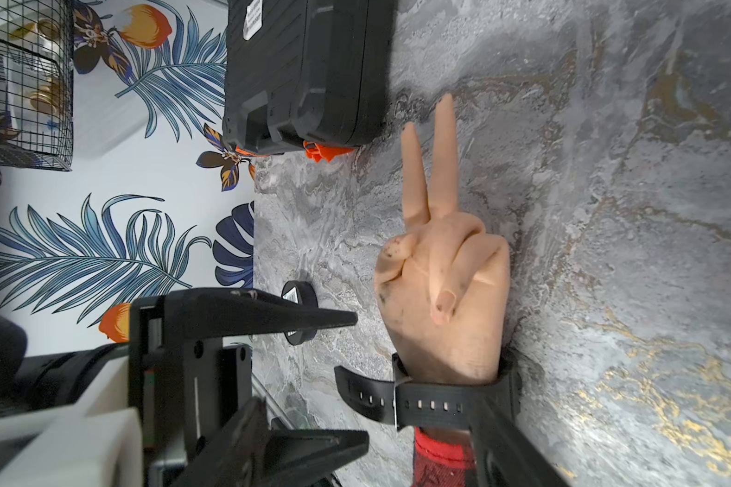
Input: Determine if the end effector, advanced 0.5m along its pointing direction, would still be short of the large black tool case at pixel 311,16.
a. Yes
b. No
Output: b
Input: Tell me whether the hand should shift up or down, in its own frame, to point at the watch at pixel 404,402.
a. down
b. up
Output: a
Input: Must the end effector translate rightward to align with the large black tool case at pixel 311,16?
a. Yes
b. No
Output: b
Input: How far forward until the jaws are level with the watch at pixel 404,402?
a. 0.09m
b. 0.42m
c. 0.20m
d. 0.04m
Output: d
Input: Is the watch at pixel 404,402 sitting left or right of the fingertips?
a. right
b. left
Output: a
